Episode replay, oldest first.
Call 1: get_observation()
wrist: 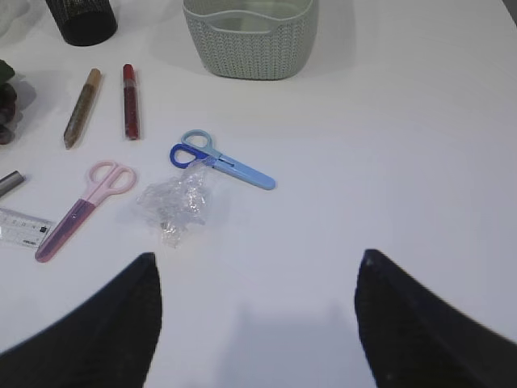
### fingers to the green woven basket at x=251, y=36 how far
roughly 37.0 cm

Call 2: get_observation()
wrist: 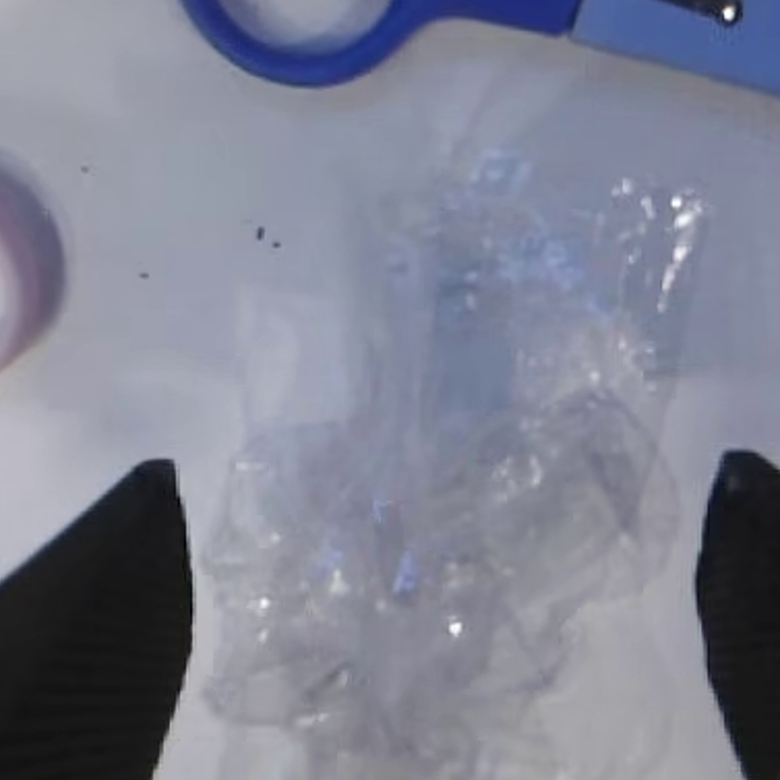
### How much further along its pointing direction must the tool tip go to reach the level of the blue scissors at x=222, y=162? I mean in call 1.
roughly 29.2 cm

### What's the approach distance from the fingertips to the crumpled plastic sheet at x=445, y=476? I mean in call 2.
roughly 3.3 cm

